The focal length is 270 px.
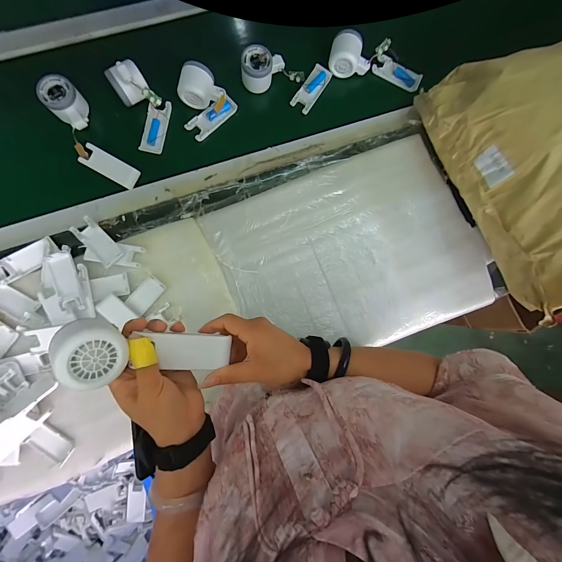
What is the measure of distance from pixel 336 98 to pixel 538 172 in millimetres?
426

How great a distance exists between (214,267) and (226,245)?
48 mm

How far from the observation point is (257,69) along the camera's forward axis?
513mm

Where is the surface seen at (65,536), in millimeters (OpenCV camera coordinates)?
(-499, 591, 637)

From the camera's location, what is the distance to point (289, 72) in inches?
20.62

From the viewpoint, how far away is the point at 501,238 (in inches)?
18.50

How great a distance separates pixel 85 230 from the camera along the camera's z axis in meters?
0.486

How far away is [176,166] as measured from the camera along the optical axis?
0.527m

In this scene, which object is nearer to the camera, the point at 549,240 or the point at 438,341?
the point at 549,240

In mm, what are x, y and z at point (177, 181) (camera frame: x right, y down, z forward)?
(-199, -190, 526)

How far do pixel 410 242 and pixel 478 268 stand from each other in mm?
166

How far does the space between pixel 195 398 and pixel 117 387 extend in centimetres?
7.9

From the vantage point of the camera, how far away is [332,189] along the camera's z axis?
0.543m

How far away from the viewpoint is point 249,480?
23.7 cm

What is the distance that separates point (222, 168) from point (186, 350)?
1.229 ft

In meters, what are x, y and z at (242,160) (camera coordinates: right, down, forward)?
(-0.075, -0.237, 0.539)

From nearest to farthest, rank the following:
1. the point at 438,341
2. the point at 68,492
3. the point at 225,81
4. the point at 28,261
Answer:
the point at 28,261, the point at 225,81, the point at 68,492, the point at 438,341

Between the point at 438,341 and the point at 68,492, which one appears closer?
the point at 68,492

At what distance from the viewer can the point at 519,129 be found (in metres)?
0.415

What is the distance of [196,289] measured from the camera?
51.2cm

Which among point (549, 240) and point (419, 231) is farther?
point (419, 231)

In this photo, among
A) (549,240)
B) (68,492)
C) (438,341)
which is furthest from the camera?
(438,341)

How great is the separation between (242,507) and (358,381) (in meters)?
0.149
